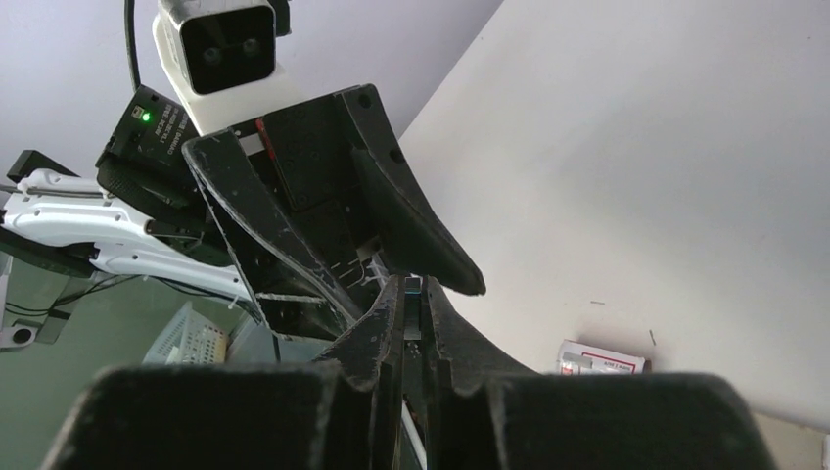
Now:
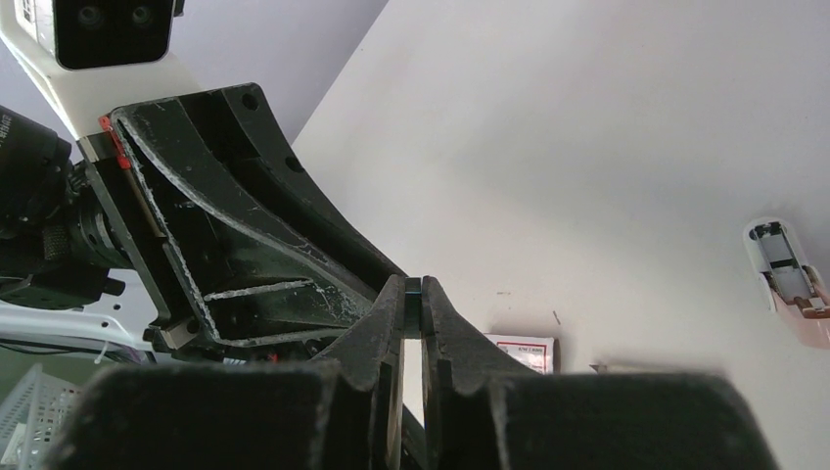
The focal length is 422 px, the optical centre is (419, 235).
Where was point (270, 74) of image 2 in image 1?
[392, 62]
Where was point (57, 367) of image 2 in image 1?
[202, 307]
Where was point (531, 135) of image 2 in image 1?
[651, 138]
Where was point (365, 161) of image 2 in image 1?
[472, 152]
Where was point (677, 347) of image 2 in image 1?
[798, 396]
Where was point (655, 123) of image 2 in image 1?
[810, 133]
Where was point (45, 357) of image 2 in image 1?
[194, 298]
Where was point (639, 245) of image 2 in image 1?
[765, 273]
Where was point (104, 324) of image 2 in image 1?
[235, 280]
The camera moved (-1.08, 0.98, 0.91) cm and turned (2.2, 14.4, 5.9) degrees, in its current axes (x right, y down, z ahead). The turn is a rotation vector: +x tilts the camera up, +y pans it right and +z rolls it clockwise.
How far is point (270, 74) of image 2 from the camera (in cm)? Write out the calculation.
In image 1: (392, 62)
Lens distortion: small
Corrected for the turn = (392, 62) rotated by (-2.2, -14.4, -5.9) degrees = (265, 81)
Shift in y = 81 - 74 = 7 px, too small to triangulate
Depth ~ 69.6 cm
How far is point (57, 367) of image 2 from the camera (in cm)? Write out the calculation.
In image 1: (202, 307)
Lens distortion: small
Corrected for the turn = (202, 307) rotated by (-2.2, -14.4, -5.9) degrees = (53, 372)
Shift in y = 372 - 367 = 5 px, too small to triangulate
Depth ~ 71.9 cm
